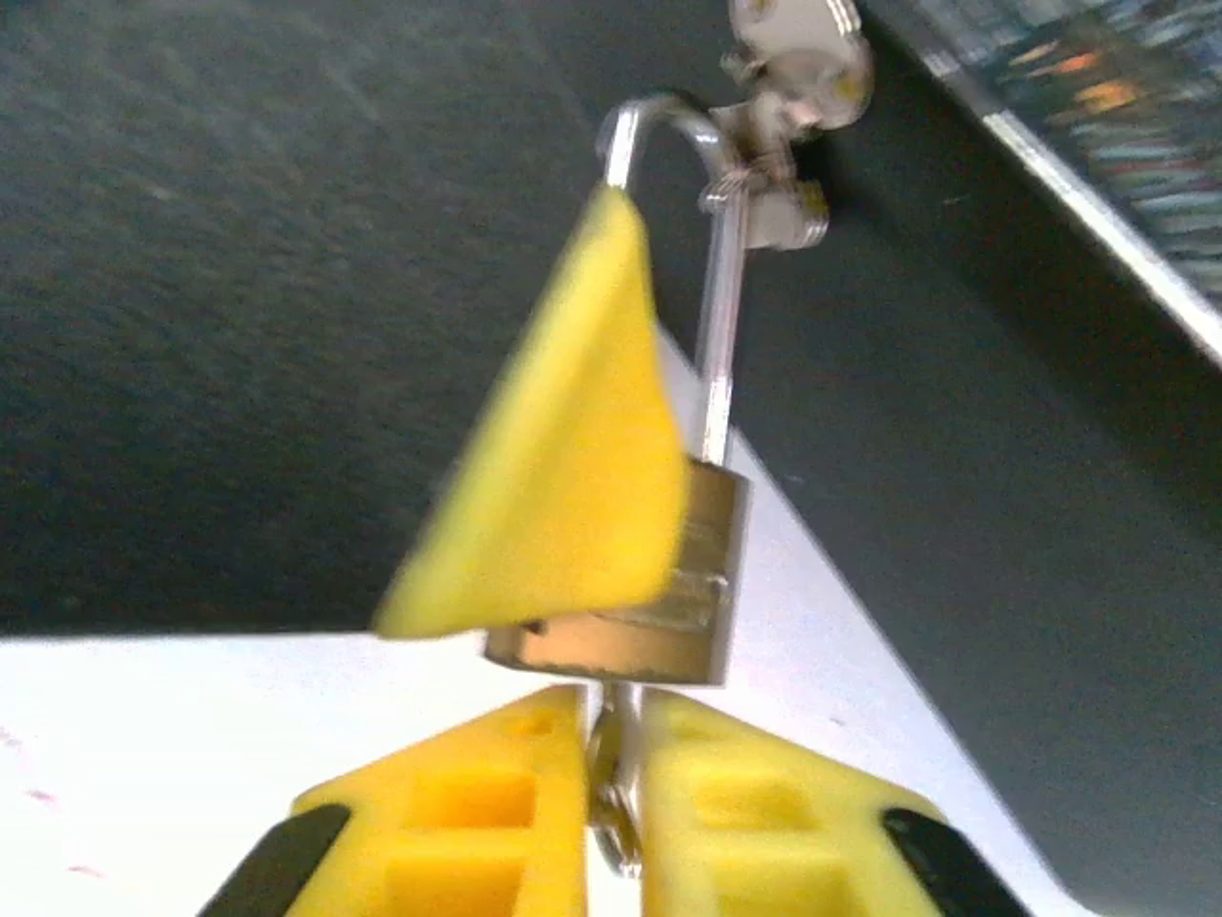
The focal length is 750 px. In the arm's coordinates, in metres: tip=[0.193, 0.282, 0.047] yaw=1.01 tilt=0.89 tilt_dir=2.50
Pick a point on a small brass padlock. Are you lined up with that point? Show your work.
Small brass padlock: at (701, 554)
Where the gripper would land if lowered vertically: (617, 727)
Error right in the image ≈ 0.007 m
Error up in the image ≈ 0.016 m
Image right, in the arm's axes = (cos(yaw), sin(yaw)) = (cos(1.01), sin(1.01)) = (0.532, 0.847)
Image up, in the arm's axes = (-sin(yaw), cos(yaw)) = (-0.847, 0.532)
Move = error right × image right + error up × image up = 0.007 × (0.532, 0.847) + 0.016 × (-0.847, 0.532) = (-0.010, 0.014) m
Target = tip + move = (0.193, 0.282) + (-0.010, 0.014) = (0.183, 0.296) m
Length of the move = √((-0.010)² + 0.014²) = 0.017 m
Lined up (within 0.02 m)? 0.017 < 0.02, so yes
